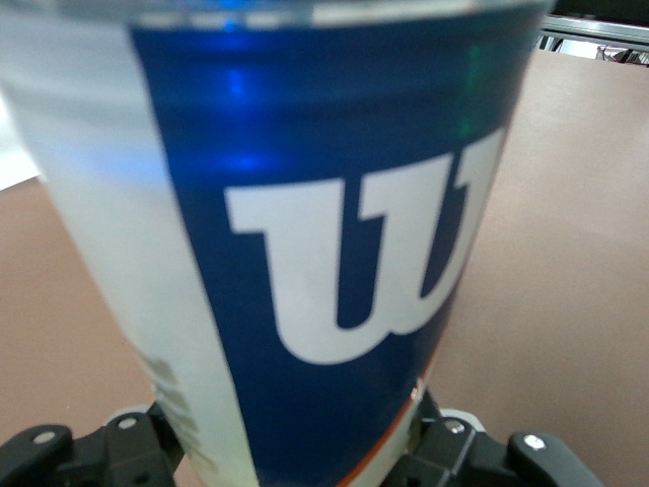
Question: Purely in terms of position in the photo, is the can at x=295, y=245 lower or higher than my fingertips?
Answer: Higher

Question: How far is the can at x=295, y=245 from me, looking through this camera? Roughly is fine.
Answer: ~6 cm

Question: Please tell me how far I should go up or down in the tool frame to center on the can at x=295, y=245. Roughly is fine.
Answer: Up: 7 cm

